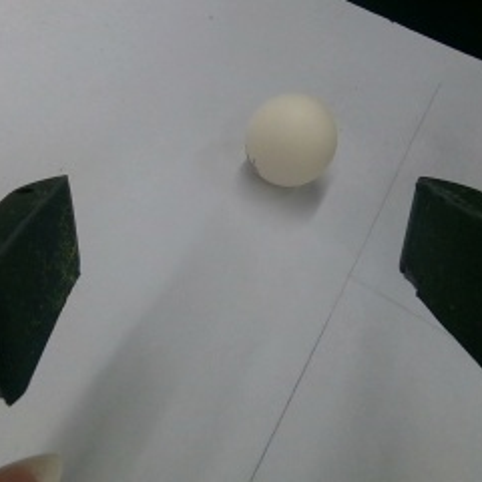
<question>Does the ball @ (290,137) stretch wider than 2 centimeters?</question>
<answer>Yes</answer>
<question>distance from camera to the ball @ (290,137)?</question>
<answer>17.4 centimeters</answer>
